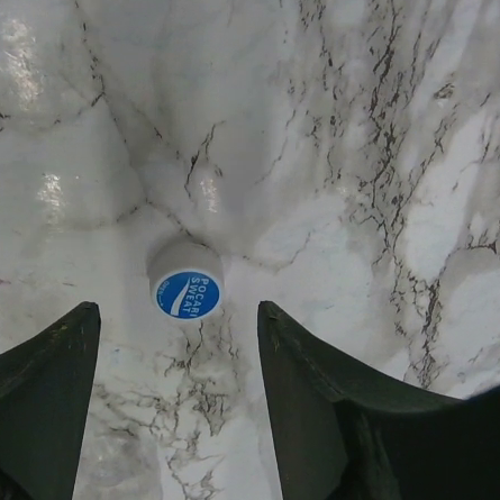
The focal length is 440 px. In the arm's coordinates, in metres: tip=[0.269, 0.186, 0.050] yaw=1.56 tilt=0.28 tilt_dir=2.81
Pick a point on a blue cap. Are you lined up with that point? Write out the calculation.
Blue cap: at (185, 293)
Going straight down, the gripper lands at: (173, 272)
Error right in the picture ≈ 0.005 m
Error up in the picture ≈ -0.010 m
Picture right, in the arm's axes = (cos(yaw), sin(yaw)) = (cos(1.56), sin(1.56)) = (0.011, 1.000)
Picture up, in the arm's axes = (-sin(yaw), cos(yaw)) = (-1.000, 0.011)
Move = error right · picture right + error up · picture up = 0.005 · (0.011, 1.000) + (-0.010) · (-1.000, 0.011) = (0.010, 0.005) m
Goal = tip + move = (0.269, 0.186) + (0.010, 0.005) = (0.279, 0.191) m
Length of the move = √(0.010² + 0.005²) = 0.011 m
Lined up (within 0.02 m)? 0.011 < 0.02, so yes
